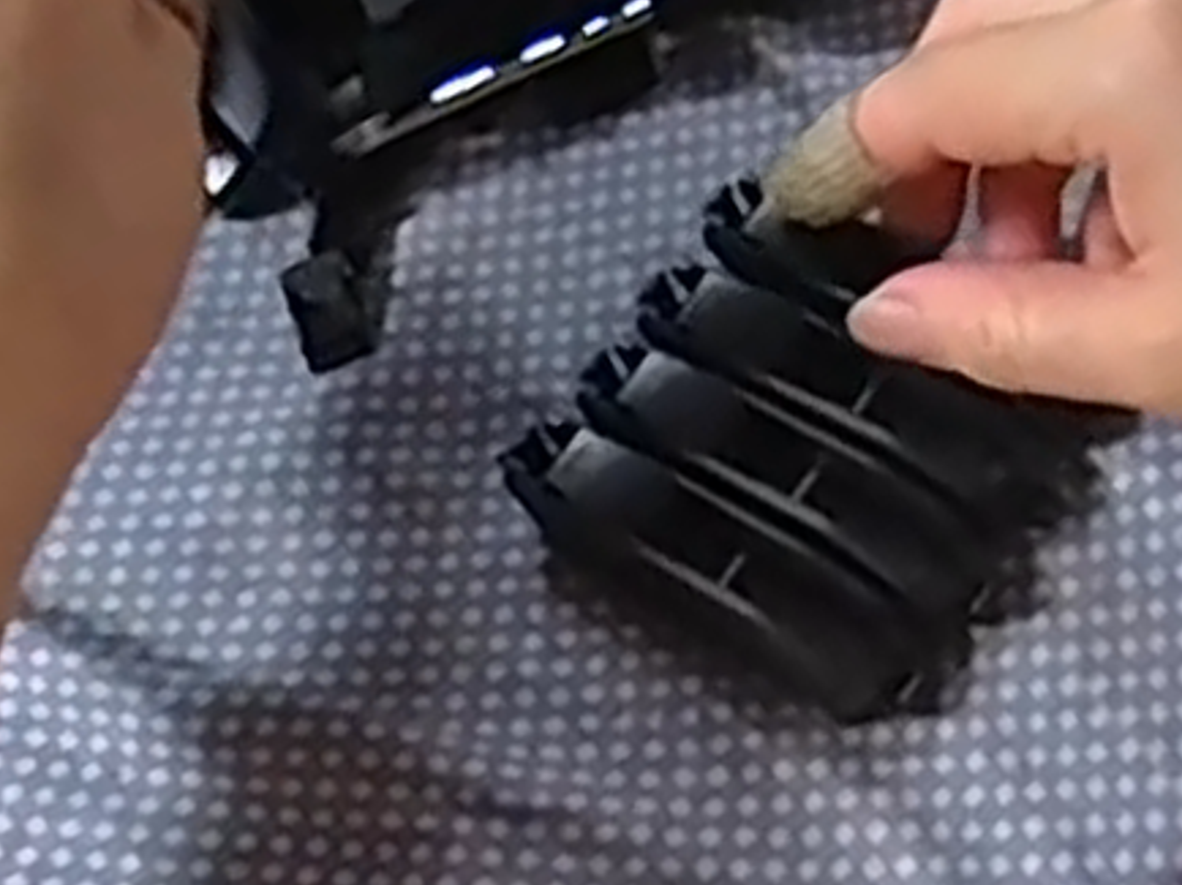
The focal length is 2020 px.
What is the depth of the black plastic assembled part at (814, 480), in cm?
33.2
